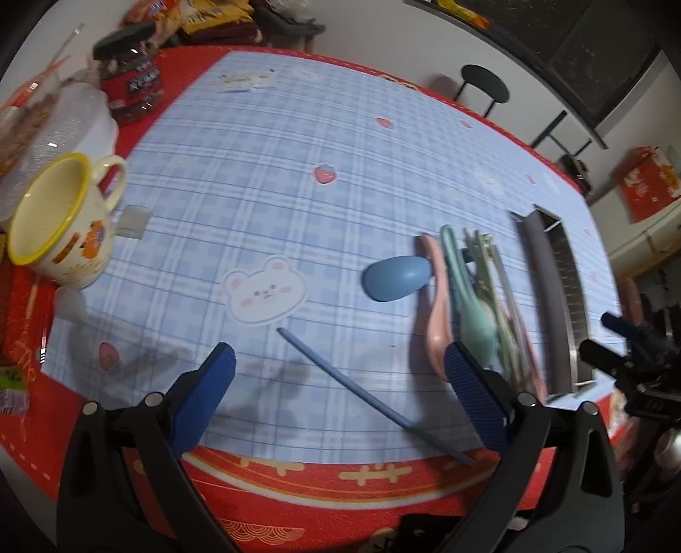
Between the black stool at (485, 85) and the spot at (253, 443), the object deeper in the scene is the black stool at (485, 85).
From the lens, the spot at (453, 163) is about 38.2 cm away.
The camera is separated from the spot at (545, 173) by 53.6 cm.
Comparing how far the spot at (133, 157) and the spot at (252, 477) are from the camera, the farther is the spot at (133, 157).
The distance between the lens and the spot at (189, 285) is 20.6 cm.
